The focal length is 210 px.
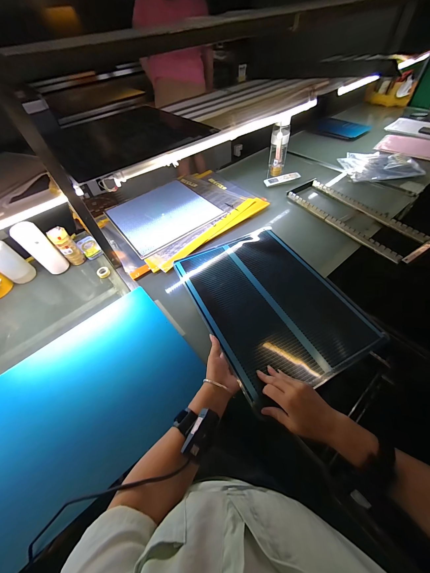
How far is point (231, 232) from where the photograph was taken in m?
0.796

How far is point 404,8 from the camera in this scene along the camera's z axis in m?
1.130

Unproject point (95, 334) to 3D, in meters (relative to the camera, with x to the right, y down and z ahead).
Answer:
(-0.331, 0.132, 0.589)

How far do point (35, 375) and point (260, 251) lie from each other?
73.4cm

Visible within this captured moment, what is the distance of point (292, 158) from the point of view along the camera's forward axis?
3.871 feet

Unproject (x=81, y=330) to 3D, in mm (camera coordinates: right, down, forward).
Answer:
(-367, 121, 582)

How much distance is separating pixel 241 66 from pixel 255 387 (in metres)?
2.151

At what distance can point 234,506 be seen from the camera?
0.249 meters

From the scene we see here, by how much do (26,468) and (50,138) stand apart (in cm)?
147.6

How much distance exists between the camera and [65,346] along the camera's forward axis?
55.7 cm

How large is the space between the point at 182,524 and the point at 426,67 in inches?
81.74

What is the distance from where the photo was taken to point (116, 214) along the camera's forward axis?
0.877 meters

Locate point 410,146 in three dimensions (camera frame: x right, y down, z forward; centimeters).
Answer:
(95.8, -68.5, 104.1)

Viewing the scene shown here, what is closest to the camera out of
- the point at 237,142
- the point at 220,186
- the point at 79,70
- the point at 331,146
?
the point at 220,186

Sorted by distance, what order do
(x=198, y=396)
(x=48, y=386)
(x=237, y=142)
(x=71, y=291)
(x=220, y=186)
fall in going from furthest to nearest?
(x=237, y=142)
(x=220, y=186)
(x=71, y=291)
(x=48, y=386)
(x=198, y=396)

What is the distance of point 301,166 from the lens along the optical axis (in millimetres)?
1163

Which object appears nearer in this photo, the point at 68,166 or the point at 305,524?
the point at 305,524

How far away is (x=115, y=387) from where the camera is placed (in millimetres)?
568

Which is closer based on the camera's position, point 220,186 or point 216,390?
point 216,390

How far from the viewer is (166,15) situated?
3.631 feet

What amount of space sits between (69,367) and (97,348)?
7.3cm

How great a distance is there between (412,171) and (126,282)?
122.7 centimetres

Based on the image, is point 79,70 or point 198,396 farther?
point 79,70
